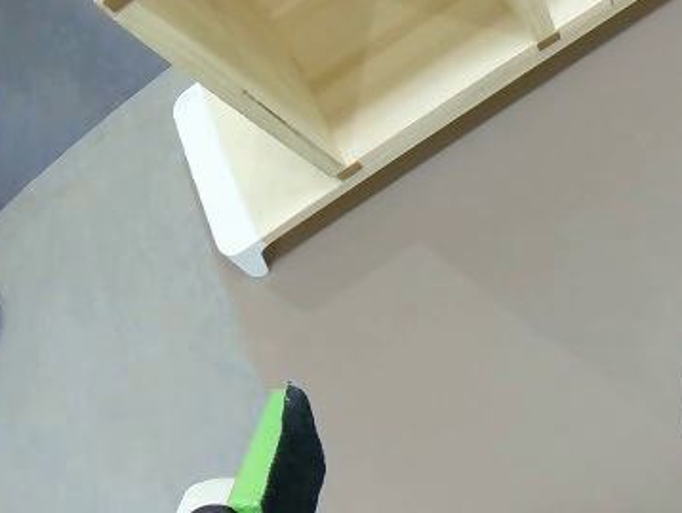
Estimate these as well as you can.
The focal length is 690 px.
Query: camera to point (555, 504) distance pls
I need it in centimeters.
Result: Around 49 centimeters.
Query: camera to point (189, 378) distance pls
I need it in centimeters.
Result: Around 168 centimeters.
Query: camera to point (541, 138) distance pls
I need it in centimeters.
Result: Around 55 centimeters.
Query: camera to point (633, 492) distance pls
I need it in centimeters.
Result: Around 46 centimeters.
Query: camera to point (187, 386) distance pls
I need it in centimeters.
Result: Around 167 centimeters.
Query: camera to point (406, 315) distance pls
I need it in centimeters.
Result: Around 58 centimeters.
